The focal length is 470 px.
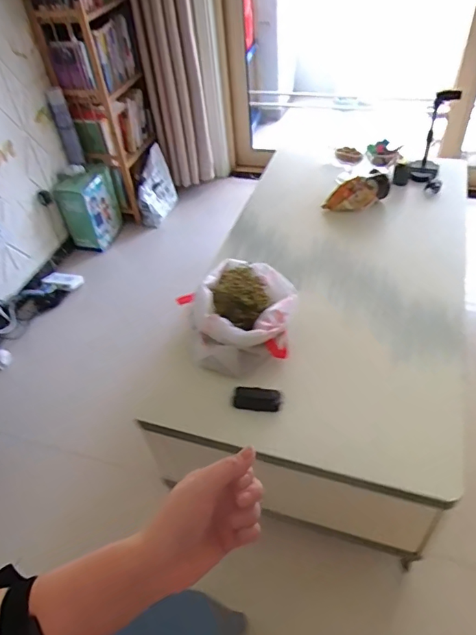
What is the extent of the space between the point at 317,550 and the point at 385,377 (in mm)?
547

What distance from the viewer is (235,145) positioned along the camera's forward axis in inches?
103.59

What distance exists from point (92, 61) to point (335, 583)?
2.138m

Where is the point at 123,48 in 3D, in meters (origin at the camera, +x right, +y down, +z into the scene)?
(-0.531, -1.251, 2.182)

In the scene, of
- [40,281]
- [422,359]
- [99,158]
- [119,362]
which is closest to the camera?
[422,359]

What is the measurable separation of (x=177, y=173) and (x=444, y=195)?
4.830 feet

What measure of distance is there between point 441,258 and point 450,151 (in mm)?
1181

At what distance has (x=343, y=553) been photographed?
1.305 meters

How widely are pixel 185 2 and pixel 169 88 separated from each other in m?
0.386

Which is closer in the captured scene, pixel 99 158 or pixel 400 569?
pixel 400 569

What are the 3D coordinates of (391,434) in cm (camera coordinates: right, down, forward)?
(37.8, 28.8, 115.8)

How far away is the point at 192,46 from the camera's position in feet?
7.328

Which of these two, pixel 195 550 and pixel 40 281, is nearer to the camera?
pixel 195 550

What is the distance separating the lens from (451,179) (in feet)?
5.324

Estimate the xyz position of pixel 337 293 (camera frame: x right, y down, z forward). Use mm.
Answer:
(268, -64, 1261)

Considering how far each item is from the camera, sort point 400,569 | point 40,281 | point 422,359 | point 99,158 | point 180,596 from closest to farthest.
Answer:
point 180,596 → point 422,359 → point 400,569 → point 40,281 → point 99,158

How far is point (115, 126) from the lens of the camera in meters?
2.264

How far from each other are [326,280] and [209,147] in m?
1.578

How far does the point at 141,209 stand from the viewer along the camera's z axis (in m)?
2.413

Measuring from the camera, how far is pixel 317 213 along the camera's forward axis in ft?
5.084

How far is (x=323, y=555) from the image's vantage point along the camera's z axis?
1.314 meters

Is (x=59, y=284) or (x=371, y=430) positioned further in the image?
(x=59, y=284)

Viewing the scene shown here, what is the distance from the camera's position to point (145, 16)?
207.4 cm
